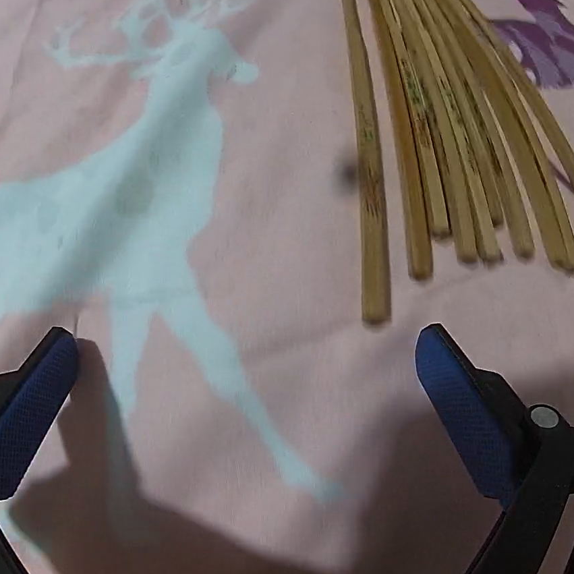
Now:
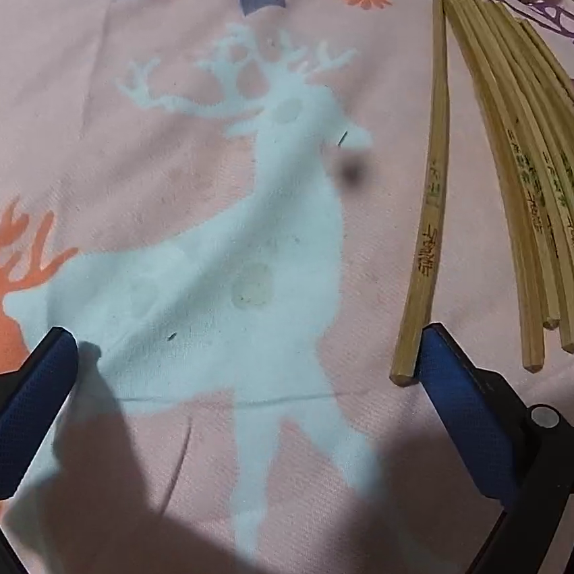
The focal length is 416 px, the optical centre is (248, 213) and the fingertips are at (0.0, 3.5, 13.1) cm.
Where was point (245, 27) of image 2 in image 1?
out of view
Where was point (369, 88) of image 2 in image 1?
[265, 30]
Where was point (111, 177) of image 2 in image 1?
[32, 122]
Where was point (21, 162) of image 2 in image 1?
out of view
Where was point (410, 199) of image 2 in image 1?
[290, 119]
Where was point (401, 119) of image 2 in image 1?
[296, 55]
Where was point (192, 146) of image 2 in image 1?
[99, 90]
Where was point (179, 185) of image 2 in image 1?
[85, 121]
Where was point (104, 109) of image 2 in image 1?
[31, 68]
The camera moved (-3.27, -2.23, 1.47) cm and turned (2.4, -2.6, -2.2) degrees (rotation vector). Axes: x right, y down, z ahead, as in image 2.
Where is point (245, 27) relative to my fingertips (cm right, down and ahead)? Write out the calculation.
In image 1: out of view, so can't triangulate
Depth by eye: about 18.7 cm
Right of the camera: about -0.2 cm
Down from the camera: about -9.0 cm
Offset = (right, down, depth) - fingertips = (-0.2, -9.0, 18.7) - (0.0, 3.5, 13.1) = (-0.2, -12.5, 5.6) cm
If I closed now, would that point be between the fingertips? no
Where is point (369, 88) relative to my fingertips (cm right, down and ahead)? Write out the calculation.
In image 1: (265, 30)
Lens distortion: too large to triangulate
Depth by eye: about 16.5 cm
Right of the camera: about 5.1 cm
Down from the camera: about -5.3 cm
Offset = (right, down, depth) - fingertips = (5.1, -5.3, 16.5) - (0.0, 3.5, 13.1) = (5.1, -8.8, 3.4) cm
If I closed now, would that point be between the fingertips? no
